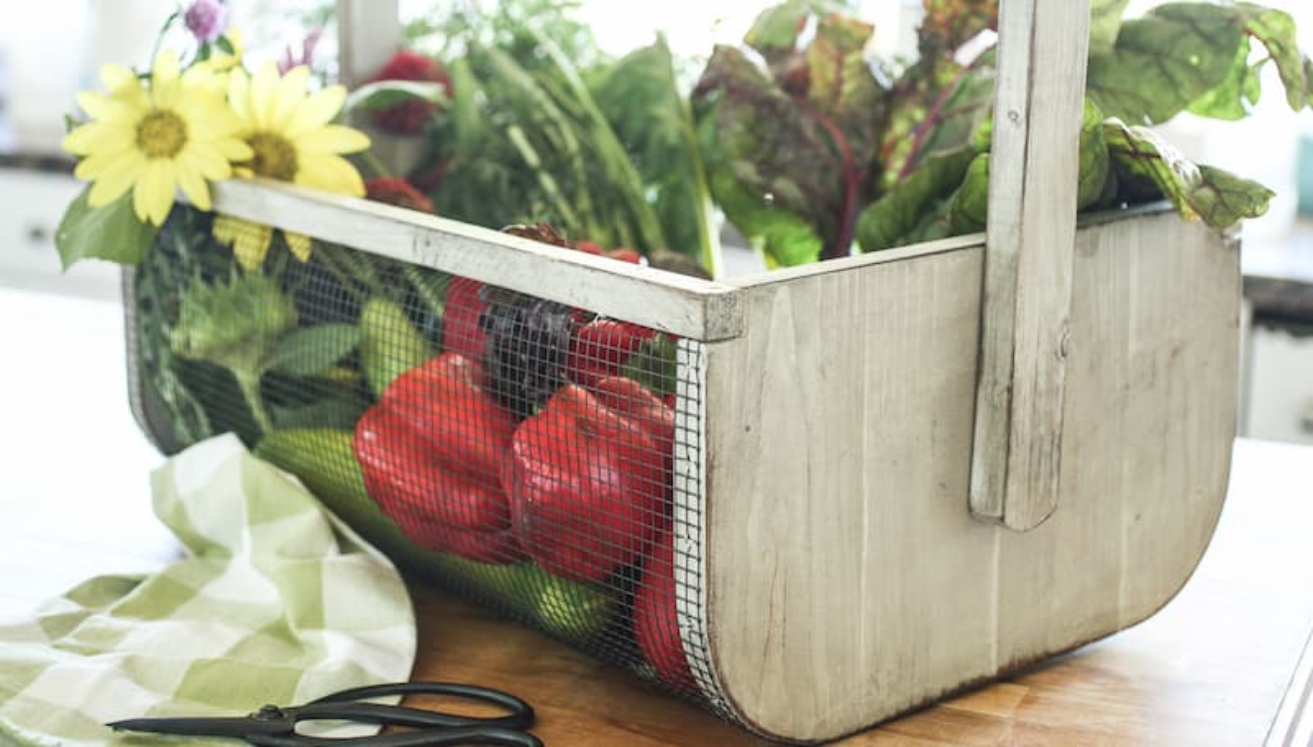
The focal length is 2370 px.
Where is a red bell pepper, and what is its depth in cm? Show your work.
Position in the image: (440, 460)
Opposite edges: (414, 368), (471, 559)
Apparent size = √((471 − 414)² + (559 − 368)²) = 199 px
Actual size ≈ 10.0 cm
Distance = focal length × actual size / apparent size = 2370 × 10.0 / 199 = 119.1 cm
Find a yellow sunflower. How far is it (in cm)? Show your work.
Position in the image: (288, 150)
Opposite edges: (258, 266), (302, 66)
Apparent size = √((302 − 258)² + (266 − 66)²) = 205 px
Actual size ≈ 11.6 cm
Distance = focal length × actual size / apparent size = 2370 × 11.6 / 205 = 134.1 cm
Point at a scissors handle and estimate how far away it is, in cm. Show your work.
Position in the image: (417, 714)
Opposite edges: (289, 710), (532, 708)
Apparent size = √((532 − 289)² + (710 − 708)²) = 243 px
Actual size ≈ 11.4 cm
Distance = focal length × actual size / apparent size = 2370 × 11.4 / 243 = 111.2 cm
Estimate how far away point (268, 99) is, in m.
1.33
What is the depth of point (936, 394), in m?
1.10
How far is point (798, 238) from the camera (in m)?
1.41
